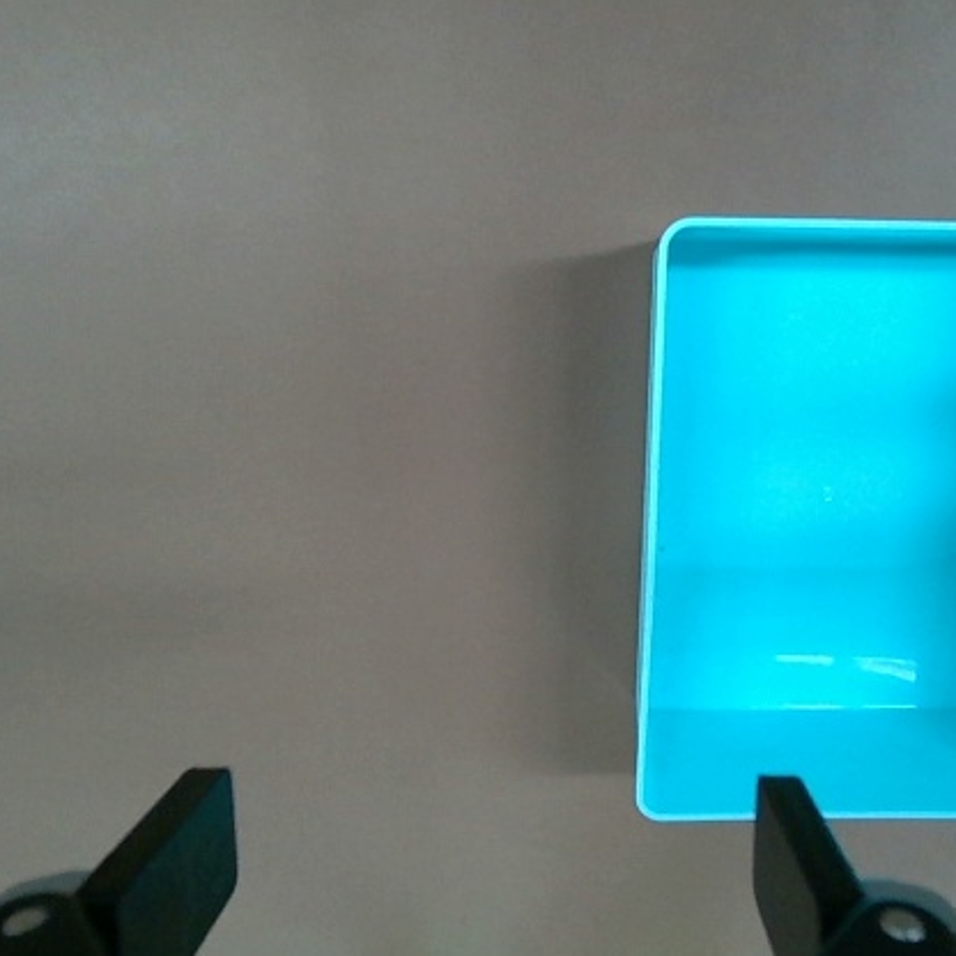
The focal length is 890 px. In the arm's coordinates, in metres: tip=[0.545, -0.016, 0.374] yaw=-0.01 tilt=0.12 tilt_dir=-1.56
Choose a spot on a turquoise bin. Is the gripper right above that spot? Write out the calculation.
Turquoise bin: at (895, 407)
Going straight down, the gripper lands at: (534, 421)
Gap right in the image ≈ 0.215 m
Gap up in the image ≈ 0.004 m
Image right, in the arm's axes = (cos(yaw), sin(yaw)) = (cos(-0.01), sin(-0.01)) = (1.000, -0.010)
Image up, in the arm's axes = (-sin(yaw), cos(yaw)) = (0.010, 1.000)
Move = gap right * image right + gap up * image up = 0.215 * (1.000, -0.010) + 0.004 * (0.010, 1.000) = (0.215, 0.002) m
New position = tip + move = (0.545, -0.016) + (0.215, 0.002) = (0.760, -0.014) m
Length of the move = sqrt(0.215^2 + 0.002^2) = 0.215 m
Lined up (within 0.02 m)? 0.215 >= 0.02, so no
